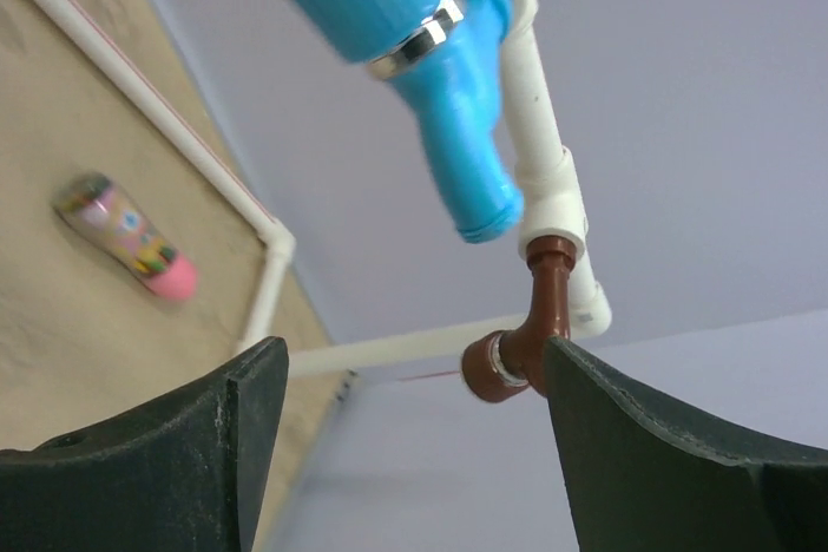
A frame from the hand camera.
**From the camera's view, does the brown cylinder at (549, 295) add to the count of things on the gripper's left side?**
no

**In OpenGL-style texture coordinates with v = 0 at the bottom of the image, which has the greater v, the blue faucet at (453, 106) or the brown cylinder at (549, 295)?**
the blue faucet

